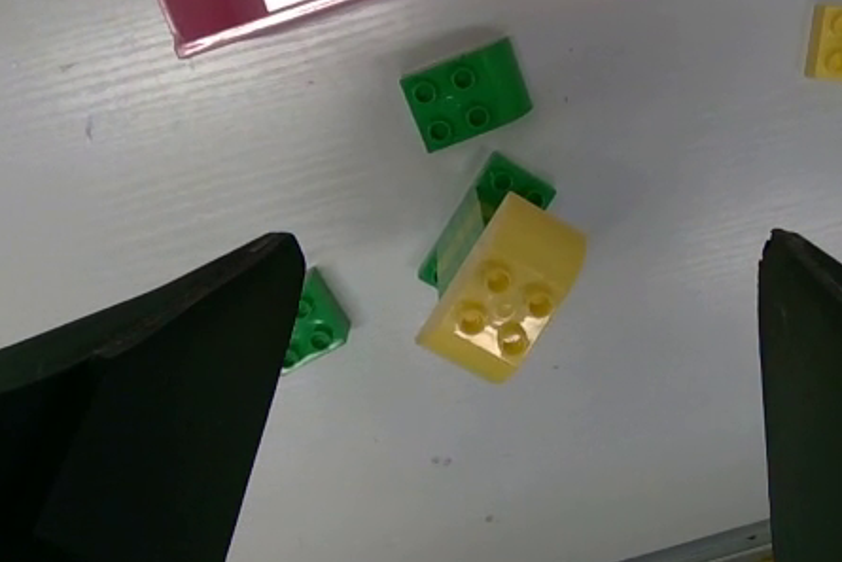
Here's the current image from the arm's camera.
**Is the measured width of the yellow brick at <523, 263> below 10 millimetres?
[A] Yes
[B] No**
[B]

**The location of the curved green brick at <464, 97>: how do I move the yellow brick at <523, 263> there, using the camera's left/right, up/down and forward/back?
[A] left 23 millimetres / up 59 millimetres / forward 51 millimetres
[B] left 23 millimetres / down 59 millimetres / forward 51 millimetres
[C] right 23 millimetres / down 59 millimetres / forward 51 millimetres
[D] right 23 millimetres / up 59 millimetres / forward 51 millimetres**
[A]

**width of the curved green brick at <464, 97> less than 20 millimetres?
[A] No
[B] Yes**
[A]

